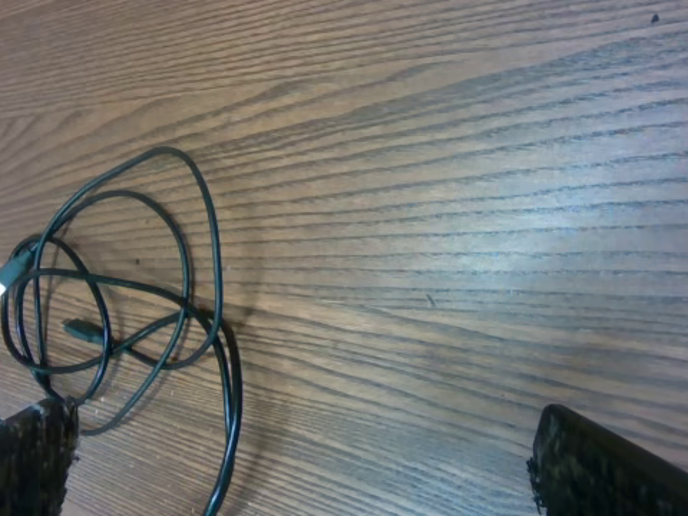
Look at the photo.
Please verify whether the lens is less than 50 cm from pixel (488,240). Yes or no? Yes.
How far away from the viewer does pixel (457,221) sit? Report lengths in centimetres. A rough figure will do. The distance from the camera to pixel (457,221) is 22 cm.
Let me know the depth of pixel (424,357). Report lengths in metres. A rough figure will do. In this image, the depth of pixel (424,357) is roughly 0.22 m.
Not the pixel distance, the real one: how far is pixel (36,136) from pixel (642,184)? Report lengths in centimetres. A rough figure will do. The distance separating pixel (36,136) and pixel (642,184) is roughly 40 cm.
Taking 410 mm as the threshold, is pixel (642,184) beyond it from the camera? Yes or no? No.
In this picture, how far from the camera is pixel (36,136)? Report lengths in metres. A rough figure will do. Seen from the camera, pixel (36,136) lies at a depth of 0.35 m.
